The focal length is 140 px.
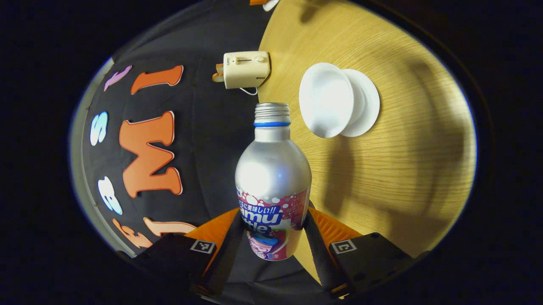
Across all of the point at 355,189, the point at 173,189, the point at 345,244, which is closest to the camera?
the point at 345,244

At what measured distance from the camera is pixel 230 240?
0.263 ft

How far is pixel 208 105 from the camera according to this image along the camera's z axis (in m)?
0.493

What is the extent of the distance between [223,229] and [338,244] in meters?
0.088

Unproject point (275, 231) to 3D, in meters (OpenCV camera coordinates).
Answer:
(0.003, 0.073, 0.095)

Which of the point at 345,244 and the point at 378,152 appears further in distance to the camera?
the point at 378,152

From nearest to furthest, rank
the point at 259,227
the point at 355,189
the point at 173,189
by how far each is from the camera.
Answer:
the point at 259,227 < the point at 355,189 < the point at 173,189

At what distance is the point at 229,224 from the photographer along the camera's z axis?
0.327ft

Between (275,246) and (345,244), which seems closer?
(345,244)

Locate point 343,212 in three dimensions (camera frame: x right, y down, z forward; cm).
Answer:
(11.2, 10.2, 17.1)

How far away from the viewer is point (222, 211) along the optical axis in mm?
470

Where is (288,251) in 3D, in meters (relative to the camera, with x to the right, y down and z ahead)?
(0.019, 0.120, 0.110)

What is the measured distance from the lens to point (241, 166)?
3.74 inches

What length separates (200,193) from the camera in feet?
1.458

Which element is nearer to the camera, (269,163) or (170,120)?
(269,163)

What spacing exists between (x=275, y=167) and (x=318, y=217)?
0.250 ft

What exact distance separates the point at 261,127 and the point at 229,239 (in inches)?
3.79

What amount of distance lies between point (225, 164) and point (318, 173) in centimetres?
36.7

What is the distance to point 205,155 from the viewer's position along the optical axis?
46.5 cm

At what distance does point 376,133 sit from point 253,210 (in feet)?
0.483

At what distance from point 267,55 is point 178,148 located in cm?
49.5

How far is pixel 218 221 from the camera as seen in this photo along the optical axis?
0.335 feet

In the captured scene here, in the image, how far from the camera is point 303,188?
3.63 inches
